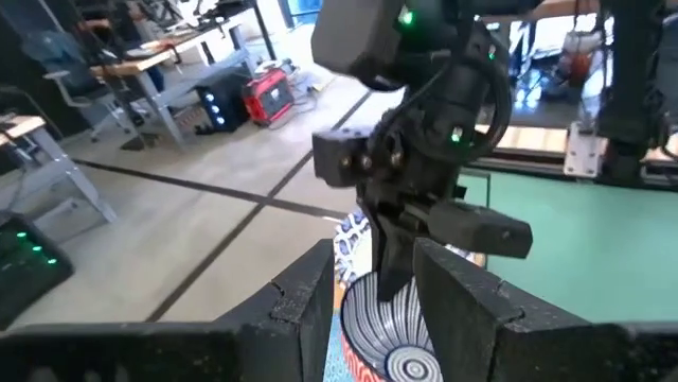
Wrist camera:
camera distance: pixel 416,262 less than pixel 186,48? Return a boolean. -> True
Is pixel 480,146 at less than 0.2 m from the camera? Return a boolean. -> False
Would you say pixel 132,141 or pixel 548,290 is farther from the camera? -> Pixel 132,141
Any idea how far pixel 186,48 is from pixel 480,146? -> About 3.86 m
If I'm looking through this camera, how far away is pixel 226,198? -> About 2.57 m
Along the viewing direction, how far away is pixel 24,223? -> About 2.10 m
